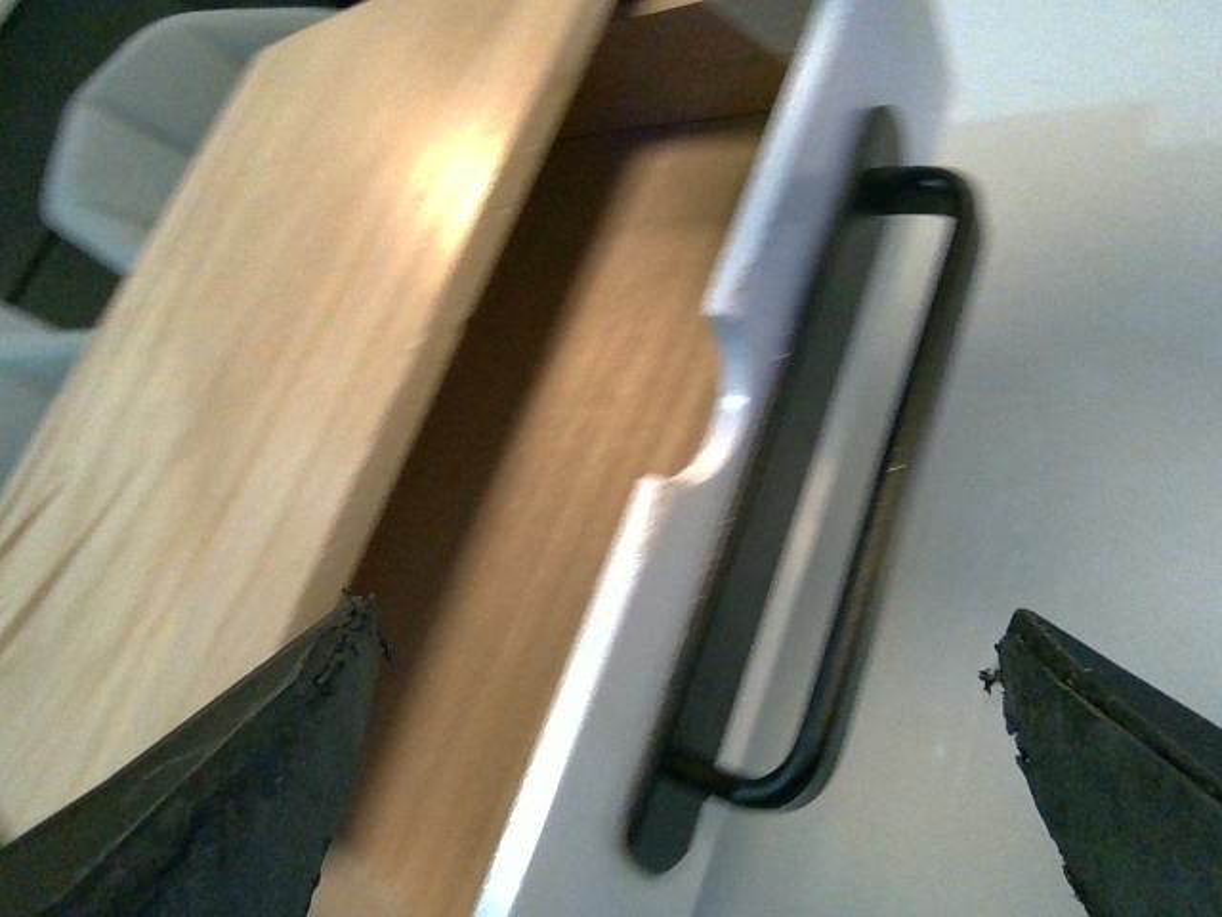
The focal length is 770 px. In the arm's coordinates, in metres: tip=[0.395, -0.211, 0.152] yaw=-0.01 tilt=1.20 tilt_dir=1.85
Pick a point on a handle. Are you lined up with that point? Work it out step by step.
Handle: pixel (879, 480)
Where the gripper would land, going straight down: (861, 739)
Gap right in the picture ~ 0.014 m
Gap up in the picture ~ 0.052 m
Picture right, in the arm's axes = (cos(yaw), sin(yaw)) = (cos(-0.01), sin(-0.01)) = (1.000, -0.010)
Picture up, in the arm's axes = (-sin(yaw), cos(yaw)) = (0.010, 1.000)
Move = gap right * picture right + gap up * picture up = 0.014 * (1.000, -0.010) + 0.052 * (0.010, 1.000) = (0.015, 0.052) m
Goal = tip + move = (0.395, -0.211) + (0.015, 0.052) = (0.410, -0.159) m
Distance to move = sqrt(0.015**2 + 0.052**2) = 0.054 m
Lined up (within 0.02 m)? 0.054 >= 0.02, so no
